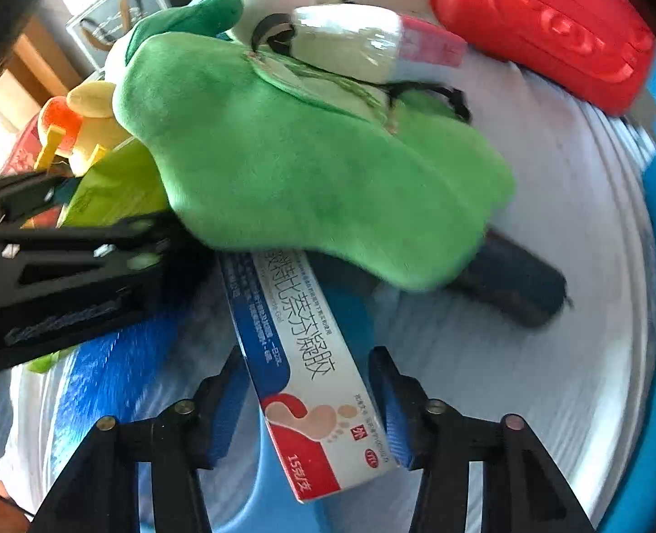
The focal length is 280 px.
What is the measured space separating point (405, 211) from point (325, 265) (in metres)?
0.060

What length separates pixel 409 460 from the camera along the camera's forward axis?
6.0 centimetres

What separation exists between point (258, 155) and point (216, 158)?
0.016 m

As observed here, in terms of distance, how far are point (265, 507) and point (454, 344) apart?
125mm

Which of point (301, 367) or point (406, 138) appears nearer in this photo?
point (301, 367)

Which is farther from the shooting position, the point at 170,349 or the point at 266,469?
the point at 170,349

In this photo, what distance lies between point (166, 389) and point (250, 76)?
0.545 feet

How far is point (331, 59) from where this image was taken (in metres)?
0.141

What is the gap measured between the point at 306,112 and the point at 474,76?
220mm

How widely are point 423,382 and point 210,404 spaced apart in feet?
0.317

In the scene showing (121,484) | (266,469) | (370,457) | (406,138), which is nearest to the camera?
(121,484)

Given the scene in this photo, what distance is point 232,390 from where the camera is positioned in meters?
0.088

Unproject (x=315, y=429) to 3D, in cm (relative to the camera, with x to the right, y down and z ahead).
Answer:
(-0.4, 5.8, 8.9)

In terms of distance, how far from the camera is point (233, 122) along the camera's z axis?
9.5 cm

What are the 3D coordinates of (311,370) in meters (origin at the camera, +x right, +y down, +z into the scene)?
(-0.006, 0.038, 0.098)

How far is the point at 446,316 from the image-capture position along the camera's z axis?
0.432ft

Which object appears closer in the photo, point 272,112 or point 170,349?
point 272,112

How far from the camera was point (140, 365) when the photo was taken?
0.400ft

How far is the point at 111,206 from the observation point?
11.3 cm

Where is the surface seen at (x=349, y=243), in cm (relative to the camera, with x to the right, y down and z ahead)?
(0.7, -0.8, 9.8)

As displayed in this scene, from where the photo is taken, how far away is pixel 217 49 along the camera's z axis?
97 millimetres

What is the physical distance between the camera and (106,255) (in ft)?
0.247

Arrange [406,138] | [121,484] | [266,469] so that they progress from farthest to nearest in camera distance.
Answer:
1. [406,138]
2. [266,469]
3. [121,484]
